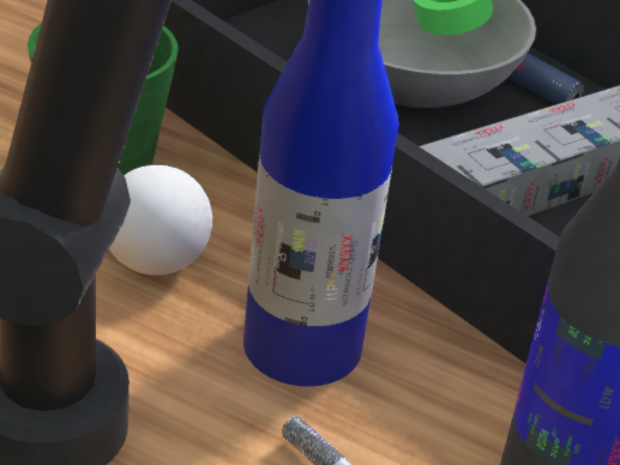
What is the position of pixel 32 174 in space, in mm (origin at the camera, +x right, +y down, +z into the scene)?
(-103, -22, 512)

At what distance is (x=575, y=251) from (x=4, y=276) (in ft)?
0.73

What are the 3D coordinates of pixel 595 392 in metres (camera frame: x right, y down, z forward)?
(0.116, 0.065, 0.551)

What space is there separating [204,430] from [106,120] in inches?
7.65

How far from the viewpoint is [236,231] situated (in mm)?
752

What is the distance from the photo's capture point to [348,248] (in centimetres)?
61.3

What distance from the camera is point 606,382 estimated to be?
54.7cm

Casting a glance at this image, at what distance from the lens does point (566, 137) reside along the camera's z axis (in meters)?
0.79

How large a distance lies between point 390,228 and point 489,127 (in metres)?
0.10

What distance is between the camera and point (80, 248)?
1.726 feet

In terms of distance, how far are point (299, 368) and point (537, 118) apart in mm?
240

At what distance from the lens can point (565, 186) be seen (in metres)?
0.79

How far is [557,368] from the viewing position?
1.828ft

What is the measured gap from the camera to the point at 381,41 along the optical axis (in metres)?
0.91
